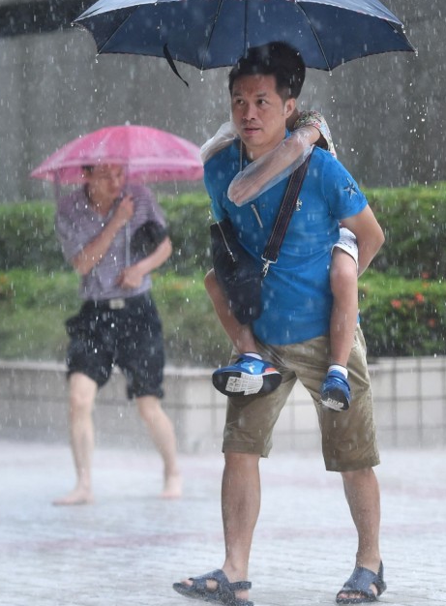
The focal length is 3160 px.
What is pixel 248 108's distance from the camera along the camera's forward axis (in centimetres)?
1156

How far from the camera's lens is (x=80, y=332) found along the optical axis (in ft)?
58.1

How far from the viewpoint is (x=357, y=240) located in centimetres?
1170

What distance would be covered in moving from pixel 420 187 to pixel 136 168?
6.85 meters

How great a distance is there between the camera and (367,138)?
29728 millimetres

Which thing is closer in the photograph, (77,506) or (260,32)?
(260,32)

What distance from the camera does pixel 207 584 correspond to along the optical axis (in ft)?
37.9

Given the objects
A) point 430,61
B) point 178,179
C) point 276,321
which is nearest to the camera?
point 276,321

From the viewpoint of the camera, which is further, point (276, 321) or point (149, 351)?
point (149, 351)

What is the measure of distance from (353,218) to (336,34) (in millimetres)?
1156

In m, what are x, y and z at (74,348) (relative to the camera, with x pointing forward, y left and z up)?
(17.73, 0.83, -0.25)

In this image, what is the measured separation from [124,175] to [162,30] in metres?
5.99

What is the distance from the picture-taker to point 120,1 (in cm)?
1155

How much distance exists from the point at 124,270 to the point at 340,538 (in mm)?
3304

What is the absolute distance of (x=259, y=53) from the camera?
11.7 metres

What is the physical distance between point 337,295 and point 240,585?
1124 millimetres

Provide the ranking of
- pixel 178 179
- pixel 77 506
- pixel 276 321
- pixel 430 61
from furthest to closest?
1. pixel 430 61
2. pixel 178 179
3. pixel 77 506
4. pixel 276 321

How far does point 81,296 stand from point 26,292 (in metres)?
10.5

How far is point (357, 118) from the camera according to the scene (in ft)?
98.2

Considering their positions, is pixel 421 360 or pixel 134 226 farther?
pixel 421 360

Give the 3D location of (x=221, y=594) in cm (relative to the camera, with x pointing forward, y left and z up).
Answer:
(1153, 1, -106)

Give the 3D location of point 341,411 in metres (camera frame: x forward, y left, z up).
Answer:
(11.69, -0.44, -0.40)

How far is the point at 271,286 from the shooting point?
38.0 ft
